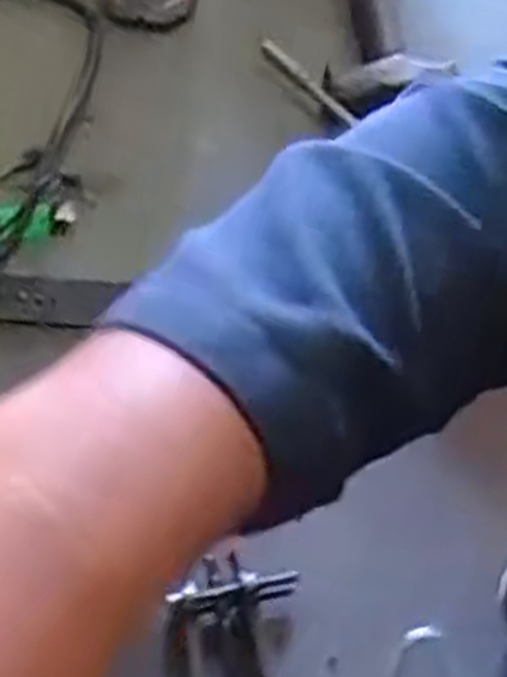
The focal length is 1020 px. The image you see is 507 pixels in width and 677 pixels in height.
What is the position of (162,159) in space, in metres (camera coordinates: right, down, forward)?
(-0.069, -0.132, 0.785)

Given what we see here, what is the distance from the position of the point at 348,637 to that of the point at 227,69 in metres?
0.436

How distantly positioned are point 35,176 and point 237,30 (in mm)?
187

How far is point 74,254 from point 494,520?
1.138 feet

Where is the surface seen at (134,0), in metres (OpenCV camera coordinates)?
(-0.095, -0.262, 0.837)

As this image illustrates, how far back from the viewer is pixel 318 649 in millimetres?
600

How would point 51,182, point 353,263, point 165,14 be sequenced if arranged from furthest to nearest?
1. point 165,14
2. point 51,182
3. point 353,263

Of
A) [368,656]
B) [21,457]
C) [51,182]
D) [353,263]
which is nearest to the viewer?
[21,457]

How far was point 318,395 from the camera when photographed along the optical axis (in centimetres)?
24.3

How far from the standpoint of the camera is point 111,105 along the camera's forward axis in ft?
2.550

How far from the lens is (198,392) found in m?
0.225

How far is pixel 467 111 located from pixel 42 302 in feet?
1.536

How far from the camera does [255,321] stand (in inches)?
9.52

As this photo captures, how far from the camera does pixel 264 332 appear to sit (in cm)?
24.1

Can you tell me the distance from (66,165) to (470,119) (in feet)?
1.650

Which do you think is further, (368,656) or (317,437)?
(368,656)

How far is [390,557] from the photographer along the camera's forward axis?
64.0 centimetres

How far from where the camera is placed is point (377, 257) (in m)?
0.271

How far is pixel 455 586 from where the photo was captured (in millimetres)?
639

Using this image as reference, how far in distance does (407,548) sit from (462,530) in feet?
0.130

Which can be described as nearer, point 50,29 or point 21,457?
point 21,457

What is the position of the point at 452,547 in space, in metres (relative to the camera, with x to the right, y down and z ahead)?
(0.128, 0.134, 0.651)

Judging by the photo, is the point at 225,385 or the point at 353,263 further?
the point at 353,263
